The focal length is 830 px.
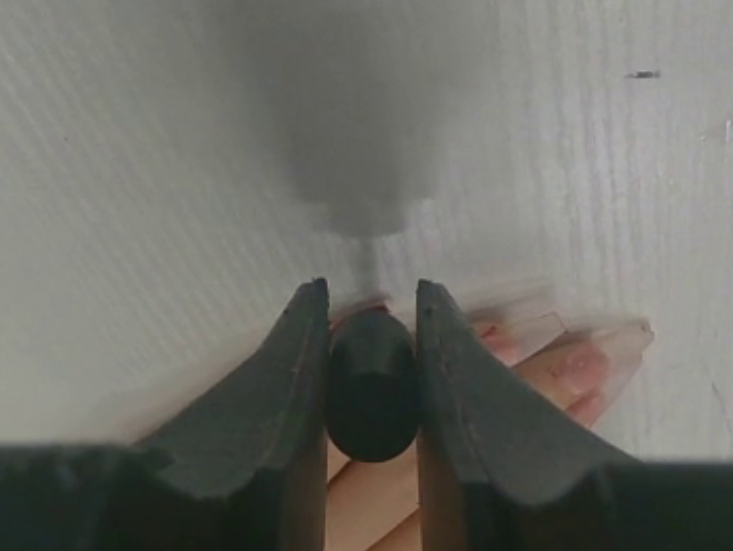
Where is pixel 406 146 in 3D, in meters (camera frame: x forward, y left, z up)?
(0.145, -0.007, 0.023)

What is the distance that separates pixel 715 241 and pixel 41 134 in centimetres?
13.0

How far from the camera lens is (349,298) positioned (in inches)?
6.91

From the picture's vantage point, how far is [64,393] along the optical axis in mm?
200

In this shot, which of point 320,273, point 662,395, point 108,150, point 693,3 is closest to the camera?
point 693,3

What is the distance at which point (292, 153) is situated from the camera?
0.481 ft

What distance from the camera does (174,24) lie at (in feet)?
0.418

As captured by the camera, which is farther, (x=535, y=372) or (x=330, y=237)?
(x=535, y=372)

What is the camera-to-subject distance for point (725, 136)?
0.473 feet

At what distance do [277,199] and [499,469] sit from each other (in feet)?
0.306

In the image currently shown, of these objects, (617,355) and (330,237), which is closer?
(330,237)

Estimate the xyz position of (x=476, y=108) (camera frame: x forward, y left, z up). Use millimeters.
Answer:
(140, -19, 29)

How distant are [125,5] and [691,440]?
175 mm

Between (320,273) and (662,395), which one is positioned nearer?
(320,273)

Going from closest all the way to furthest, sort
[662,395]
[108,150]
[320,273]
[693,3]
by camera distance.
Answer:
[693,3] → [108,150] → [320,273] → [662,395]

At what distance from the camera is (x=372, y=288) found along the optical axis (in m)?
0.173

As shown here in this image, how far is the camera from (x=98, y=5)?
125 mm

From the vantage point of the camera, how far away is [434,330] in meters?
0.117

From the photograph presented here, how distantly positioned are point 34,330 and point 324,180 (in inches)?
3.06

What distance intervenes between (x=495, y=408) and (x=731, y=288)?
0.346ft

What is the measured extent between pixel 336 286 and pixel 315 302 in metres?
0.042

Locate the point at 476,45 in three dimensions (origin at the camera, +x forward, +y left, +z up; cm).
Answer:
(13.0, -1.8, 3.7)

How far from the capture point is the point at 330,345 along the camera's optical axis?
12.2 centimetres
